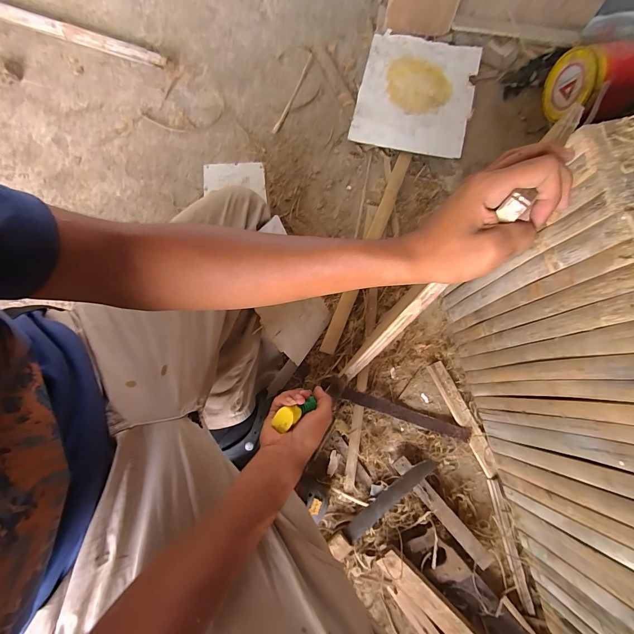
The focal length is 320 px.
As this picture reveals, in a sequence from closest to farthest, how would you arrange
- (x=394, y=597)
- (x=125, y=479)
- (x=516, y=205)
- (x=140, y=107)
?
1. (x=516, y=205)
2. (x=125, y=479)
3. (x=394, y=597)
4. (x=140, y=107)

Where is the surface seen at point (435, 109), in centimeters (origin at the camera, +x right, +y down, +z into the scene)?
(30.8, -54.2, 84.0)

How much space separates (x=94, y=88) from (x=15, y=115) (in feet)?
0.653

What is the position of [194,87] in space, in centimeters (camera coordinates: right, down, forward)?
(-32.9, -61.7, 86.4)

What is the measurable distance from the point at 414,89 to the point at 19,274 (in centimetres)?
97.9

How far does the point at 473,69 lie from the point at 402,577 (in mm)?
1199

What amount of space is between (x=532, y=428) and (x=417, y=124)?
0.748 meters

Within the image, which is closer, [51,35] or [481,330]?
[481,330]

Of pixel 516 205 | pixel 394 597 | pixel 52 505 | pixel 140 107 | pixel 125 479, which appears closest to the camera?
pixel 516 205

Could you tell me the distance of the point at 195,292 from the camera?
28.2 centimetres

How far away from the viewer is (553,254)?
1.378ft

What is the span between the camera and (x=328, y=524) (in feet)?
2.171

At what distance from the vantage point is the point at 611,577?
437 mm

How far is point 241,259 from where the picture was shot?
0.892 ft

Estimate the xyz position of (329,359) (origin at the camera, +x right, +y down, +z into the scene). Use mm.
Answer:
(28, 96, 720)

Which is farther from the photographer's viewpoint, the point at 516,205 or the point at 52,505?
the point at 52,505

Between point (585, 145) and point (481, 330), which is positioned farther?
point (481, 330)

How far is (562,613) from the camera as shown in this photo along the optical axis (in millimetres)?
555

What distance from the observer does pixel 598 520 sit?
17.09 inches

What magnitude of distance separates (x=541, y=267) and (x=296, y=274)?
368 mm

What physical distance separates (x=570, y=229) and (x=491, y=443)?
45.8 cm

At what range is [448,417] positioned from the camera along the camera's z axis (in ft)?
2.290

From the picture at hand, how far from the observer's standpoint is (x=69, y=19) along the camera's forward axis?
2.843ft
